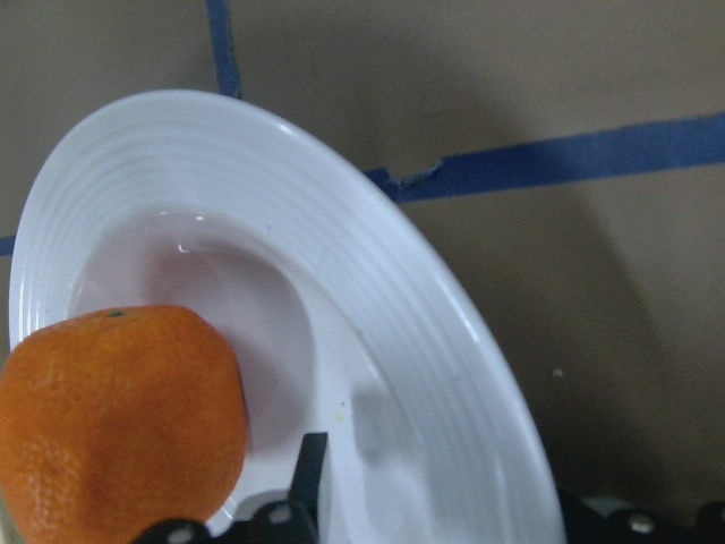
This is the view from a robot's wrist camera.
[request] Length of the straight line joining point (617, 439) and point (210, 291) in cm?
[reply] 13
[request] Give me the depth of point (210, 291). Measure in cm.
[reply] 18
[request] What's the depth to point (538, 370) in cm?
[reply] 13
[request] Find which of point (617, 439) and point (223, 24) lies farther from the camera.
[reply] point (223, 24)
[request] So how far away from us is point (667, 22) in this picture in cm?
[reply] 10
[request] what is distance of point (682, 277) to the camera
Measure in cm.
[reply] 11
